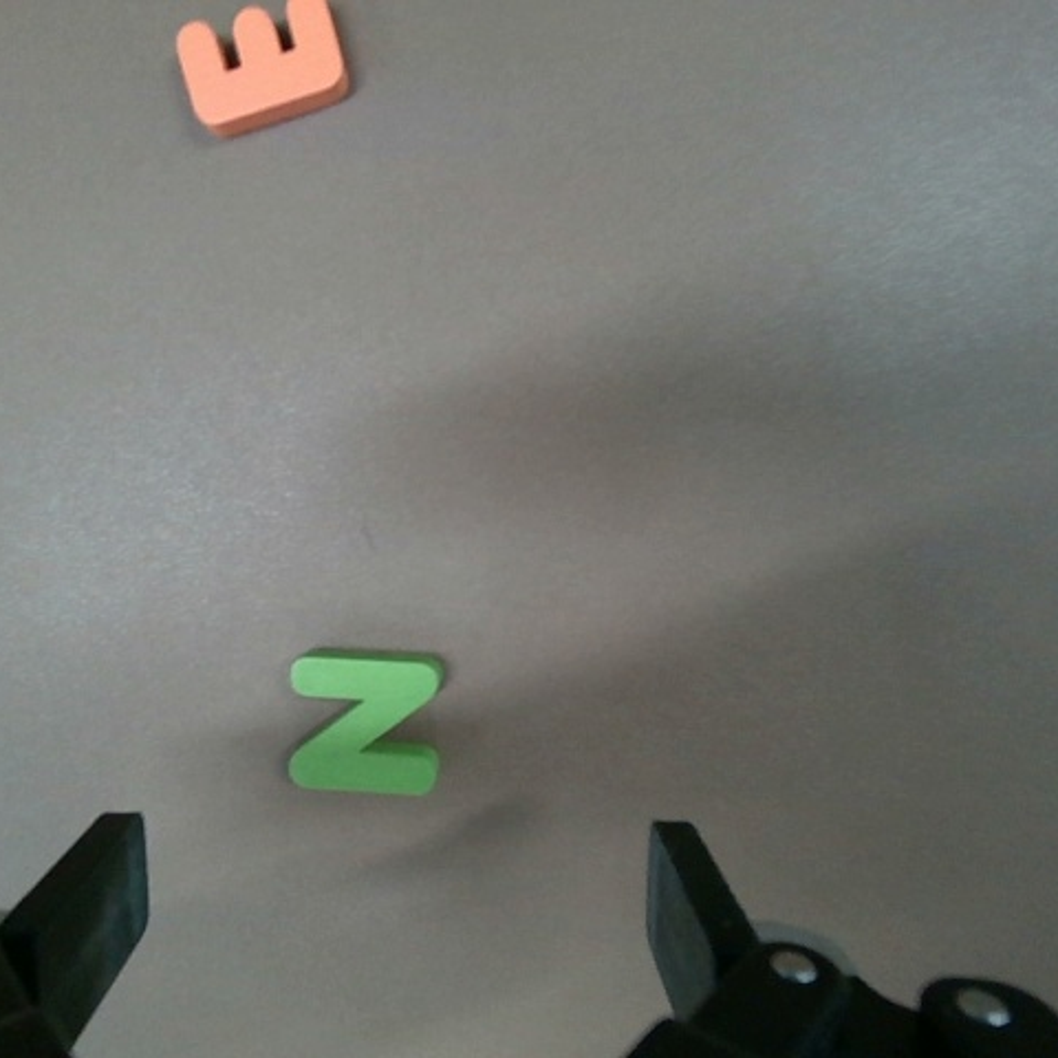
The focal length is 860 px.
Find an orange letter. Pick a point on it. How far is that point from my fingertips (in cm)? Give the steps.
Where the fingertips would meet: at (398, 861), depth ≈ 16.4 cm
Orange letter: at (276, 87), depth ≈ 17.1 cm
Ahead = object depth - fingertip depth = 17.1 - 16.4 = 0.7 cm
Right of the fingertips ≈ -2.5 cm
Down from the fingertips ≈ -15.3 cm
Total distance = √(ahead² + right² + down²) = √(0.7² + (-2.5)² + (-15.3)²) = 15.5 cm
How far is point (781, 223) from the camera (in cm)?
17.5
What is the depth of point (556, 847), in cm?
19.0
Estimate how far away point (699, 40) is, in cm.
17.2
